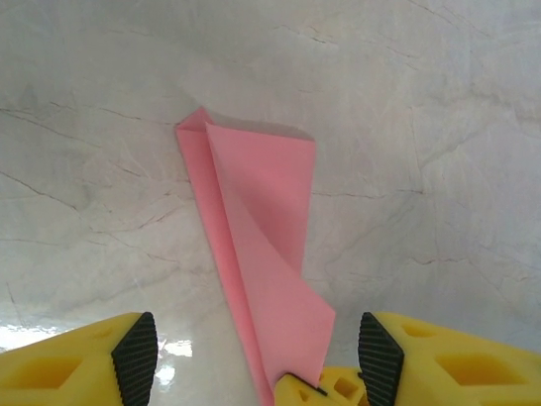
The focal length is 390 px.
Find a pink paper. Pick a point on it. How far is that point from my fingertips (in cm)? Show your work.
Where the fingertips would meet: pixel (257, 332), depth ≈ 9.3 cm
Pink paper: pixel (252, 178), depth ≈ 19.5 cm
Forward = object depth - fingertip depth = 19.5 - 9.3 = 10.2 cm
Right of the fingertips ≈ -0.2 cm
Down from the fingertips ≈ -3.9 cm
Distance = √(forward² + right² + down²) = √(10.2² + (-0.2)² + (-3.9)²) = 10.9 cm
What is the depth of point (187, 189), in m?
0.181
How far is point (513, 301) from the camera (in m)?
0.344
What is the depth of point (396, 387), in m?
0.072
